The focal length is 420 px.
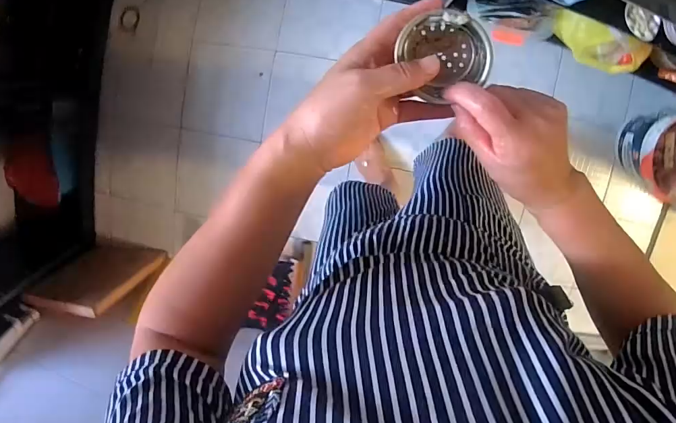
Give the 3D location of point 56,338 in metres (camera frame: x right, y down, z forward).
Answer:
(-0.869, 0.389, 1.011)

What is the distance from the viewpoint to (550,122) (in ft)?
0.95

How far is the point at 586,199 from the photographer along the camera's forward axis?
31.2cm

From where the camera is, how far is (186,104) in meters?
1.30

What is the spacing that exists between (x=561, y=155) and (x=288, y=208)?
232 millimetres

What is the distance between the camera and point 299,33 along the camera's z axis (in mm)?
1189

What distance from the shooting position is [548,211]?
0.32 meters

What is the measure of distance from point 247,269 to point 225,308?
39 millimetres

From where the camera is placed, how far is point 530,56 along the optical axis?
111.8cm

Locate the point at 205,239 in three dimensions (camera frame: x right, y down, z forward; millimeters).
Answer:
(-105, 22, 315)

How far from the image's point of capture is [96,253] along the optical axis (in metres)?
1.45

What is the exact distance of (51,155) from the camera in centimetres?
117.6

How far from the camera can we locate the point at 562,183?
0.31 metres

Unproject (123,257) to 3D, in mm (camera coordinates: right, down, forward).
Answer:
(-854, 182, 1477)
